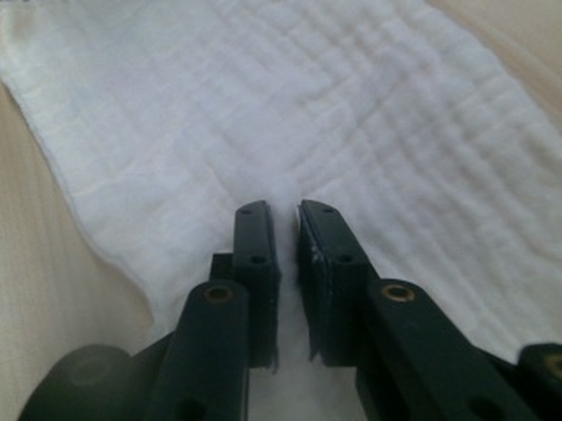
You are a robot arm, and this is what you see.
Is the separation between the surface at (339,134) and the camera under 0.18 m?
yep
Next, the distance between the surface at (339,134) and the surface at (383,181). In metres, please. No need to be exact.
My estimate is 0.02 m.
Which is the more distant of the surface at (480,69) and the surface at (336,258)?
Looks like the surface at (480,69).
The surface at (397,186) and the surface at (336,258): distance (metres)? No need to be exact.
Somewhere around 0.04 m.
distance from camera to the surface at (185,128) (metres)? No need to be exact.
It's 0.12 m away.
Estimate the camera's range to the surface at (427,46). In metres, please. No need to be exact.
Approximately 0.12 m.
